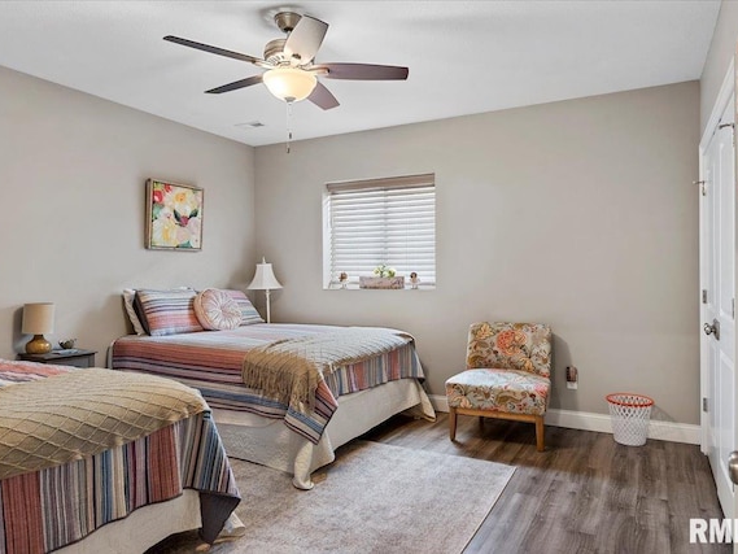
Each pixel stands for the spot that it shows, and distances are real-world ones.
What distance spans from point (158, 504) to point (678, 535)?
2.30 meters

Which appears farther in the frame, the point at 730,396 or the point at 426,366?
the point at 426,366

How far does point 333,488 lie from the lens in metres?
2.88

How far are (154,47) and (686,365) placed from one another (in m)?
4.07

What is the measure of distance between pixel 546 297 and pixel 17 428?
351 centimetres

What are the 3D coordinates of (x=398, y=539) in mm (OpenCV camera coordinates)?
(137, 1196, 2335)

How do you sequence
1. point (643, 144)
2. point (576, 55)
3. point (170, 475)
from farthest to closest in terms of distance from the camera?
point (643, 144) > point (576, 55) > point (170, 475)

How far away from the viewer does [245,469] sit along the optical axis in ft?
10.4

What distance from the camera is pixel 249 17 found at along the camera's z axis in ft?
8.88

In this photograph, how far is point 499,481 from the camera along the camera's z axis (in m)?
2.93

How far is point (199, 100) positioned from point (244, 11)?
155cm

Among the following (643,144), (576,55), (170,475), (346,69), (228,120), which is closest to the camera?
(170,475)

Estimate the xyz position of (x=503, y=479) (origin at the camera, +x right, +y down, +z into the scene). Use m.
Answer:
(0.79, 1.18, 2.96)

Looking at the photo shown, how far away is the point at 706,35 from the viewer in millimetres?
2867

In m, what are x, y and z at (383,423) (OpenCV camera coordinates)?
(0.12, 1.18, 4.14)

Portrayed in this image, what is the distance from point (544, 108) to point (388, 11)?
1919 mm

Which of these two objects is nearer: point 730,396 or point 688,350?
point 730,396

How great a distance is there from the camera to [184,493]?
7.22ft

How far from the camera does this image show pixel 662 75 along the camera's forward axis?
3.45 m

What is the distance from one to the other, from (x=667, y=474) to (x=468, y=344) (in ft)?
5.30

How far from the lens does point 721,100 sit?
237 centimetres

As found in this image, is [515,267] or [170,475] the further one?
[515,267]

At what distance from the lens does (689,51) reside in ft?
10.0
